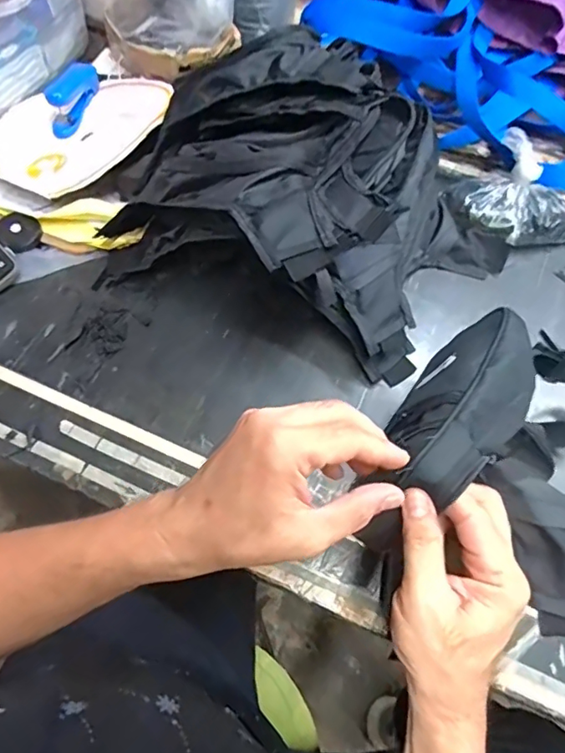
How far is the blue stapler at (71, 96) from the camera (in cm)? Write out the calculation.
Opposite edges: (92, 65), (55, 136)
Physical size ≈ 10.3 cm
Size in pixels = √((92 − 55)² + (136 − 65)²) = 80 px
Focal length ≈ 520 px
Distance from the camera = focal length × physical size ÷ size in pixels = 520 × 10.3 ÷ 80 = 67.0 cm
